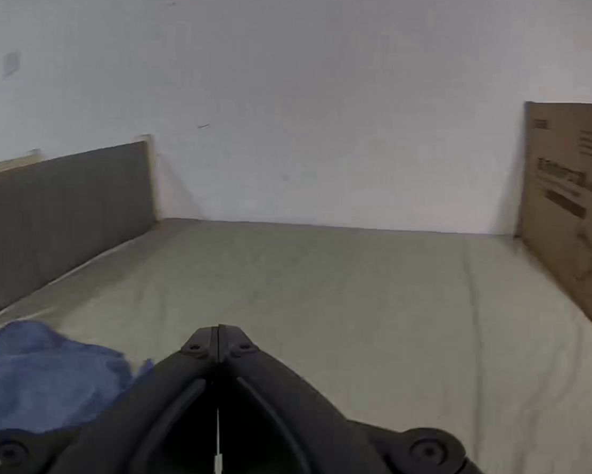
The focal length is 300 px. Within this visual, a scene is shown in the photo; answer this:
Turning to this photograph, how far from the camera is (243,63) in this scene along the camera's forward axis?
0.97 metres

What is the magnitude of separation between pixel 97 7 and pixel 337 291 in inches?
61.69

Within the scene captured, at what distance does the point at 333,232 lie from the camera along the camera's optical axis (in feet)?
3.54

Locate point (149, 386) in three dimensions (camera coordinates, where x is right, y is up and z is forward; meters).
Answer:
(-0.037, -0.042, 0.069)

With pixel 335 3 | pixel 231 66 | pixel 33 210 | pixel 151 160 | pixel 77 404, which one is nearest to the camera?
pixel 77 404

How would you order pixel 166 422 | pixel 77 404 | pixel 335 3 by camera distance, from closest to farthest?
1. pixel 166 422
2. pixel 77 404
3. pixel 335 3

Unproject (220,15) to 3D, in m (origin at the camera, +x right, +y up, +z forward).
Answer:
(-0.236, 0.828, 0.907)

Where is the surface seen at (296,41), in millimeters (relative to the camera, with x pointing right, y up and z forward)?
(38, 673, 921)

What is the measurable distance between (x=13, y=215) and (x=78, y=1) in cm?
123.6

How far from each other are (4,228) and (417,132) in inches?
50.89

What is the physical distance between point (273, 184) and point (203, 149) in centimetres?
31.9

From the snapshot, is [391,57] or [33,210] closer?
[33,210]

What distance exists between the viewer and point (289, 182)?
1.12 meters

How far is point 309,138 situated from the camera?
1.05 m

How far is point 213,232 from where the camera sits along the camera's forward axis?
3.530 ft

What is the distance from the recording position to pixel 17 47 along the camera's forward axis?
1.01 meters

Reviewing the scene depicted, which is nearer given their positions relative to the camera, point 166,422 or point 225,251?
point 166,422

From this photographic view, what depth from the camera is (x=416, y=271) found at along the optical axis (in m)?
0.81

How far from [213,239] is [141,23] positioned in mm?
978

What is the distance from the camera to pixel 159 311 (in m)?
0.61

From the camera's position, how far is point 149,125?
1.12 m

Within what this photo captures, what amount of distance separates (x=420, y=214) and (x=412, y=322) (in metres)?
0.58

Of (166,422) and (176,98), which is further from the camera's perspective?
(176,98)
